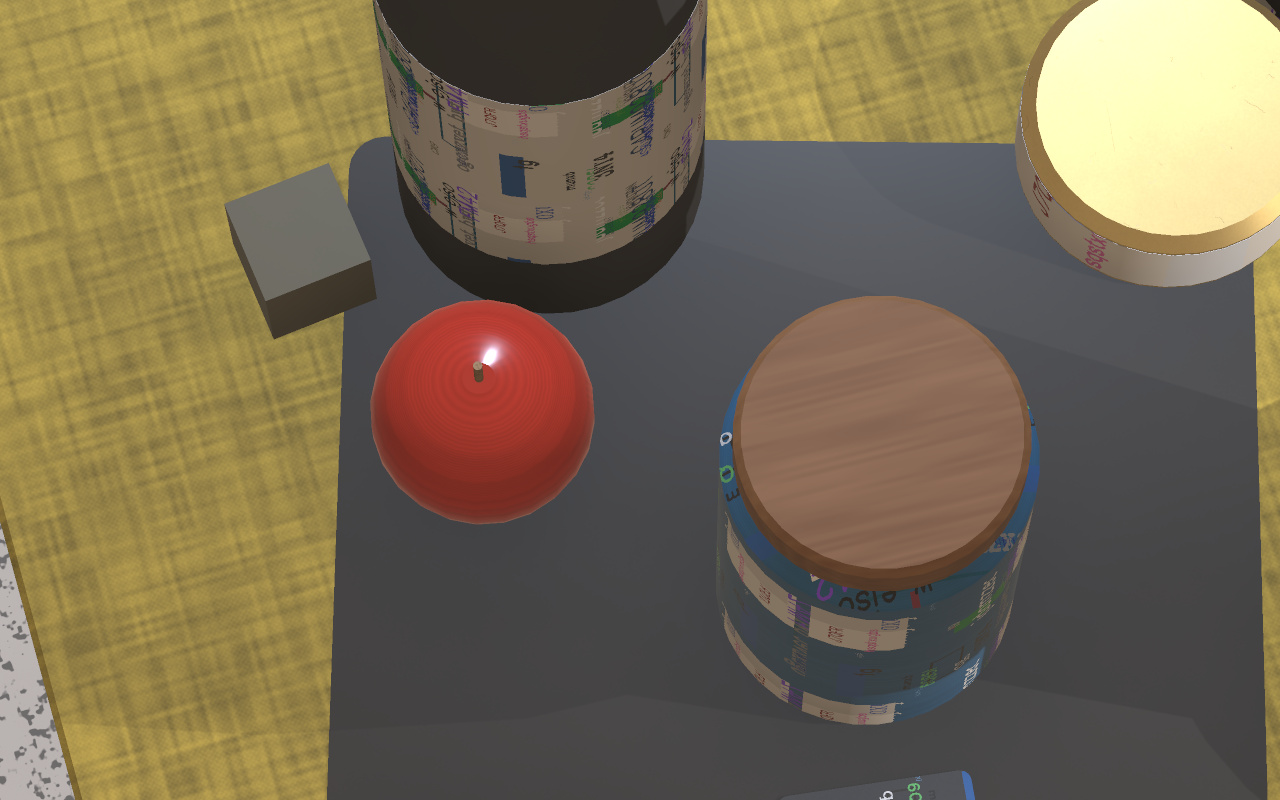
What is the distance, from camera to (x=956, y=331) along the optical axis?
1309 millimetres

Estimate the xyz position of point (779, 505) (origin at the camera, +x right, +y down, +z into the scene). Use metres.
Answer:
(0.035, 0.027, 1.294)

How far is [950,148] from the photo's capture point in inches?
57.86

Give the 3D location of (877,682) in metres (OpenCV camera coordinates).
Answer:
(0.064, 0.076, 1.368)

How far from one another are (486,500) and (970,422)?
6.24 inches

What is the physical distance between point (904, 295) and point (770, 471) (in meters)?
0.17

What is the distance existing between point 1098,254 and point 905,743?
0.491ft

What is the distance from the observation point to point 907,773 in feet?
4.62

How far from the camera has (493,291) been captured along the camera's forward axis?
4.741 ft

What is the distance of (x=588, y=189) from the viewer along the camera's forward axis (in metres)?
1.37

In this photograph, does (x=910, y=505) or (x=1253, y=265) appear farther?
(x=1253, y=265)

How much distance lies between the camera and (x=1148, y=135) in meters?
1.43

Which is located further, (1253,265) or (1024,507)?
(1253,265)

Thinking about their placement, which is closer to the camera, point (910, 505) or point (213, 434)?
point (910, 505)

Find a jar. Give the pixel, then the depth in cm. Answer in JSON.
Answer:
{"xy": [873, 509], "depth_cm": 129.3}

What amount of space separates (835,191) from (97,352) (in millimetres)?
215

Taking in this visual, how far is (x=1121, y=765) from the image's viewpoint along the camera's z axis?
141.0cm

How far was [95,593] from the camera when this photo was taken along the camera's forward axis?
142.8cm
